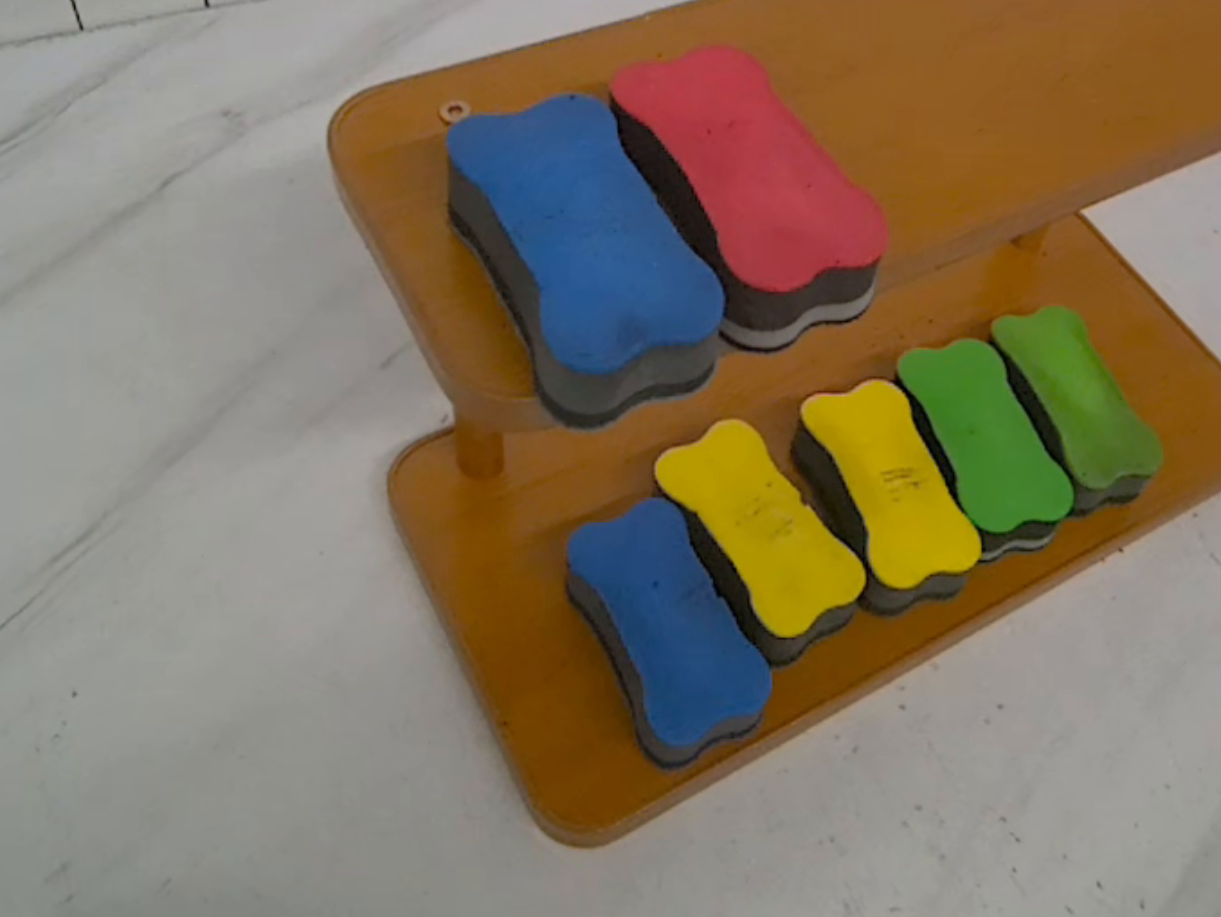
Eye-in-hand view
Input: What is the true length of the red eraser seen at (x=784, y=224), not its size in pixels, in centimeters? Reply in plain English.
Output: At full length, the red eraser seen at (x=784, y=224) measures close to 6.8 centimeters.
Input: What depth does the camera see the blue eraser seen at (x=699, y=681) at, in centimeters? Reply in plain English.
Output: The camera is separated from the blue eraser seen at (x=699, y=681) by 33.2 centimeters.
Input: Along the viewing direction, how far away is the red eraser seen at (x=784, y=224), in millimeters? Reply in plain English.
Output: In this image, the depth of the red eraser seen at (x=784, y=224) is roughly 248 millimeters.
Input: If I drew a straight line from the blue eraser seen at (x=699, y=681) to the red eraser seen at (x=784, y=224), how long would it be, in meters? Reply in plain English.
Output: The Euclidean distance from the blue eraser seen at (x=699, y=681) to the red eraser seen at (x=784, y=224) measures 0.137 meters.
